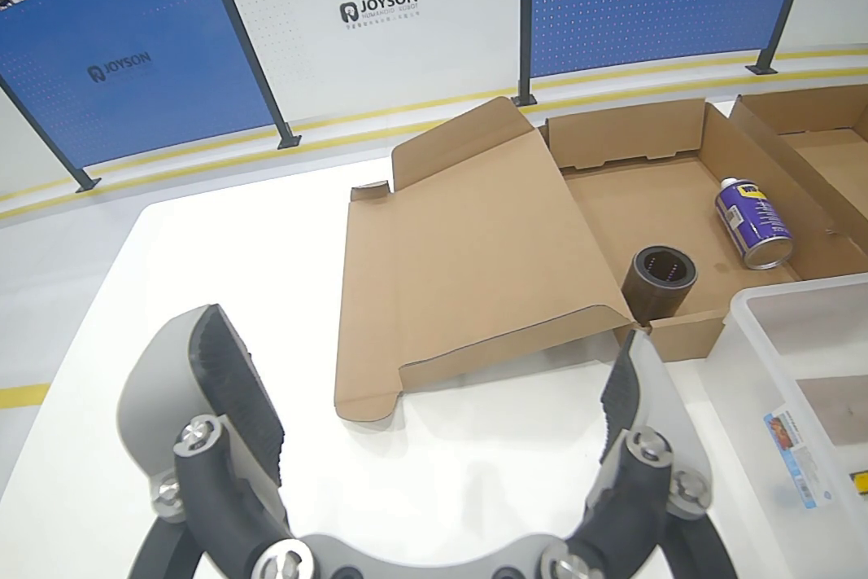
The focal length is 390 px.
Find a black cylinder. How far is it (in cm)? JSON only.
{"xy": [660, 277], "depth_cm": 33.9}
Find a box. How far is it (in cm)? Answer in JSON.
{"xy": [822, 364], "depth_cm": 31.9}
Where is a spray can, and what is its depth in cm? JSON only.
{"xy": [761, 239], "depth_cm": 36.1}
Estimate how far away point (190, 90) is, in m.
2.21
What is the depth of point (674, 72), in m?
2.21
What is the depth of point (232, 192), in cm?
62.5
